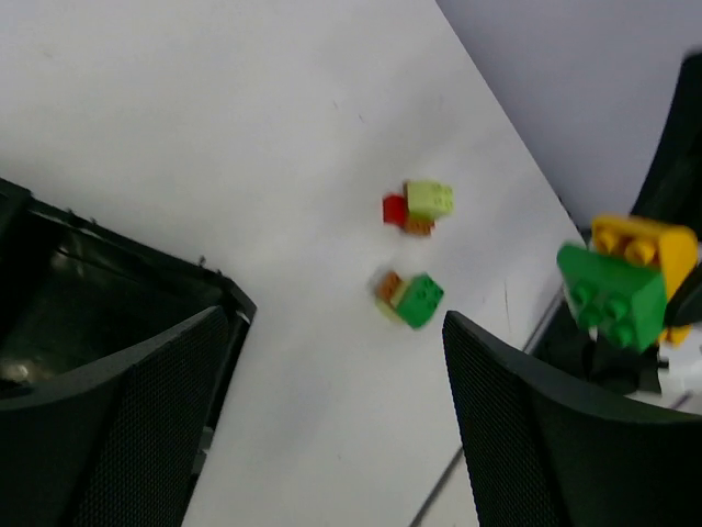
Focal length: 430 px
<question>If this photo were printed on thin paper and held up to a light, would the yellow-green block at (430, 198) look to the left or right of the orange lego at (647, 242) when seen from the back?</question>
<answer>Right</answer>
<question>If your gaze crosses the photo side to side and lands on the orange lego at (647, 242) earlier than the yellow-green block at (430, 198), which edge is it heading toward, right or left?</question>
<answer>Left</answer>
